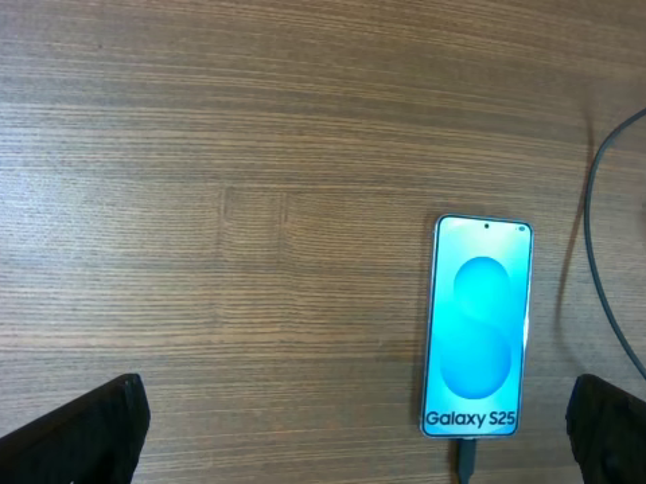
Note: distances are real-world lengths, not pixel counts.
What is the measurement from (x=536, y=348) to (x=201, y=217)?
243 millimetres

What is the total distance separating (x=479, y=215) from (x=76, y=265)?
0.824 ft

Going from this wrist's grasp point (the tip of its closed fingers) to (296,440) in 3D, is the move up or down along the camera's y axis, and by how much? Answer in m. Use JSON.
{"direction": "down", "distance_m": 0.090}

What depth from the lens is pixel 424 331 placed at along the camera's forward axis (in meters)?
0.286

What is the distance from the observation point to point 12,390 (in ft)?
0.836

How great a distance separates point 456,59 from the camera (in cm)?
29.2

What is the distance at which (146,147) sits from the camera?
0.266 metres

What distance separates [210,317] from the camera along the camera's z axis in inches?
10.58

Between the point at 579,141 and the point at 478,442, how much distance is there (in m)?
0.228

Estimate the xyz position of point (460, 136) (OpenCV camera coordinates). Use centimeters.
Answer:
(9.4, -7.2, 29.1)

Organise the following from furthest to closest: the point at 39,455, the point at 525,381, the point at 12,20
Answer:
1. the point at 525,381
2. the point at 12,20
3. the point at 39,455

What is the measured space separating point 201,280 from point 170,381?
62 mm

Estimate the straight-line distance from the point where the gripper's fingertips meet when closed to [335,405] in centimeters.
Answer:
19.6

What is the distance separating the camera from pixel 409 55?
0.943 feet

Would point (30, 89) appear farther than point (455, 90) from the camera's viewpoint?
No

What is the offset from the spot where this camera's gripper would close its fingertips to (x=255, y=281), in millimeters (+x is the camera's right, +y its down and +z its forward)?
(-49, -10, 177)

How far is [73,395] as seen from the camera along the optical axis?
0.849ft

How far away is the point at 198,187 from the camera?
26.9 centimetres

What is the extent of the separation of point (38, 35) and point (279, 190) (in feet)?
0.519

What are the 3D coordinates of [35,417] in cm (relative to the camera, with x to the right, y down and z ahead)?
(-15.9, 9.8, 25.6)

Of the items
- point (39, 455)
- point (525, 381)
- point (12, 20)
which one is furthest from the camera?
point (525, 381)

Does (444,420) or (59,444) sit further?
(444,420)

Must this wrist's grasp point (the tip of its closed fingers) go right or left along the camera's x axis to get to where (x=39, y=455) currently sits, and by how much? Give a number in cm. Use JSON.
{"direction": "left", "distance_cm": 5.0}

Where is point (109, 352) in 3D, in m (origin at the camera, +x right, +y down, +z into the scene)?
(-0.122, 0.064, 0.261)

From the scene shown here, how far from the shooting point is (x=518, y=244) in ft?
0.935
